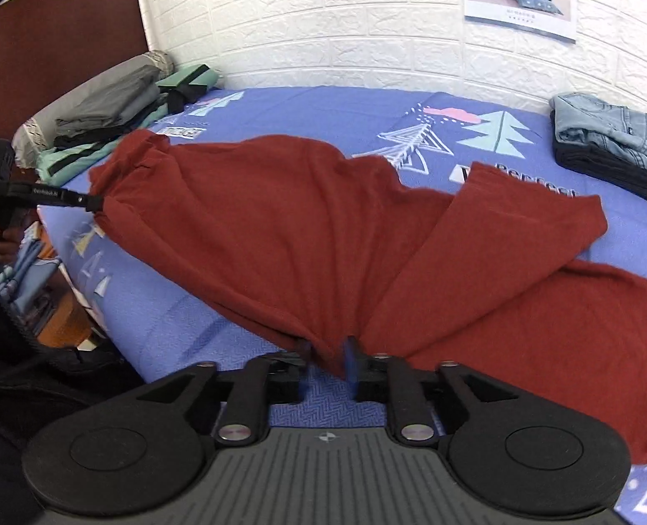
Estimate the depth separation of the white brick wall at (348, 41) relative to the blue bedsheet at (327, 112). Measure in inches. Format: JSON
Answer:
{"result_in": 2.8}
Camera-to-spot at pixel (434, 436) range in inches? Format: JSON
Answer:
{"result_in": 2.1}
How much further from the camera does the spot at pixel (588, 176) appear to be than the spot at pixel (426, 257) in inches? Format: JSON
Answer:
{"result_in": 3.6}
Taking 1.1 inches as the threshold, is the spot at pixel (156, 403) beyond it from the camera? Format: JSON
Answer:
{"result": true}
